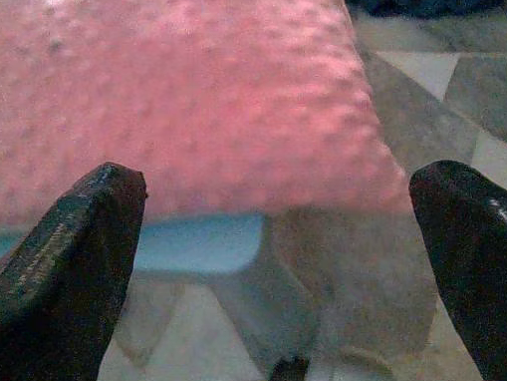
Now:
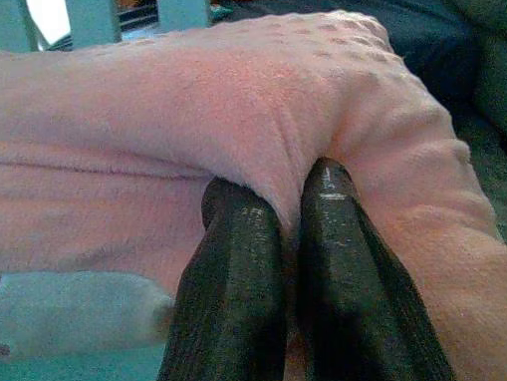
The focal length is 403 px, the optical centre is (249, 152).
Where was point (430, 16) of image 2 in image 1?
out of view
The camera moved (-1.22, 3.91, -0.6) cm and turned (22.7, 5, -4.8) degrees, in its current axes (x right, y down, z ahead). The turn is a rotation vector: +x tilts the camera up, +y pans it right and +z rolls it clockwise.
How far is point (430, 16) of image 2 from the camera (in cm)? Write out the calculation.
Match in image 1: out of view, so can't triangulate
Depth ~ 82.6 cm
